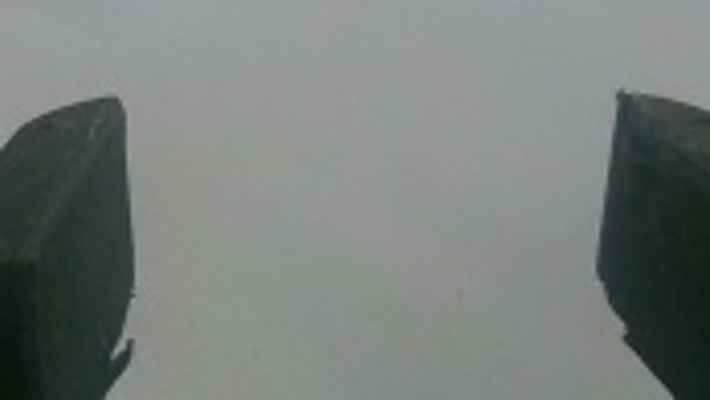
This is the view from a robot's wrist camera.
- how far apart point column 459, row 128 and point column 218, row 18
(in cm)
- Approx. 8.6 centimetres
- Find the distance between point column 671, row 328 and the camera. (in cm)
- Approx. 9.3 centimetres
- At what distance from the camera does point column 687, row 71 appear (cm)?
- Approx. 25.8 centimetres
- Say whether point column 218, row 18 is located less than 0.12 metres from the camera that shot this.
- No
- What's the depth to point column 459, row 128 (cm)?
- Approx. 24.4 centimetres
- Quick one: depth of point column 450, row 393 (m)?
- Approx. 0.194 metres
